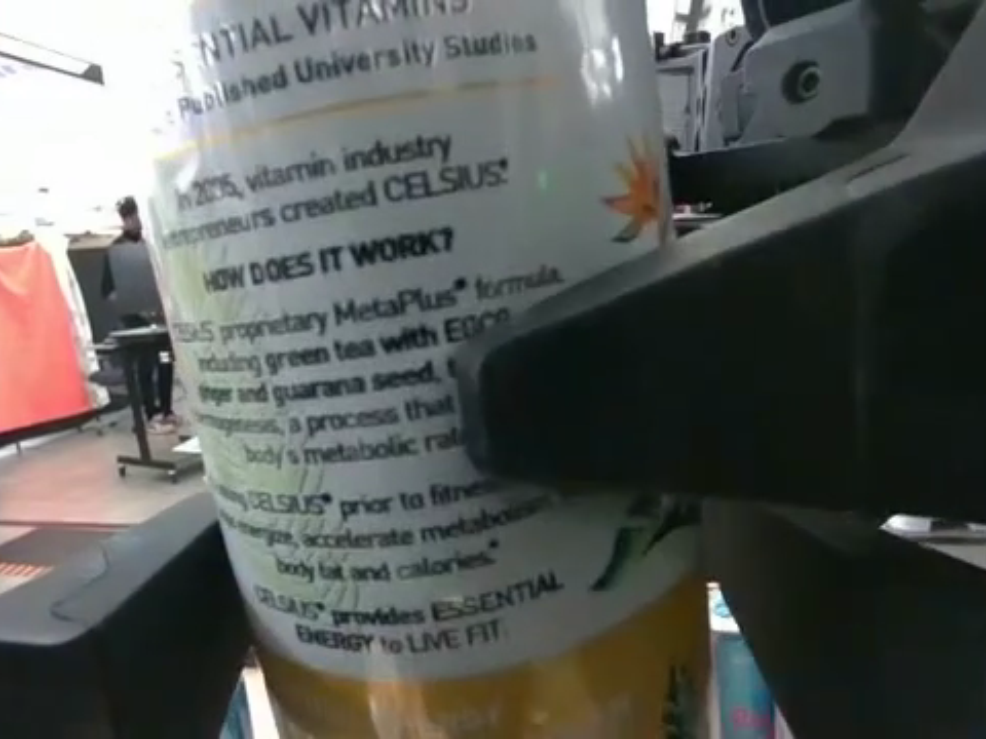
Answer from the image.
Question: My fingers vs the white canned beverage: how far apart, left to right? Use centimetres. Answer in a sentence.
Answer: The horizontal offset in the image from the tool tip to the white canned beverage is 1.2 centimetres left.

